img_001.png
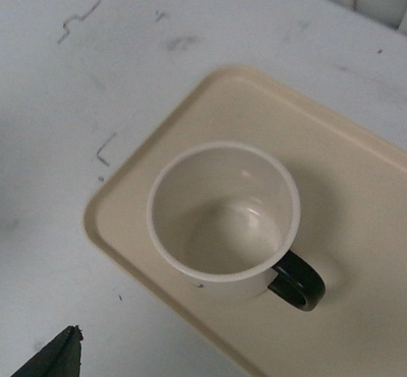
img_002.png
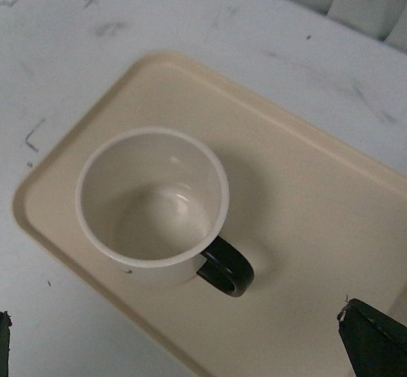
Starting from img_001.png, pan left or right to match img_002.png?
Right.

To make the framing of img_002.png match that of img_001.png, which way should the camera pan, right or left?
Left.

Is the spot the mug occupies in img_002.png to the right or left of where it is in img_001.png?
Left.

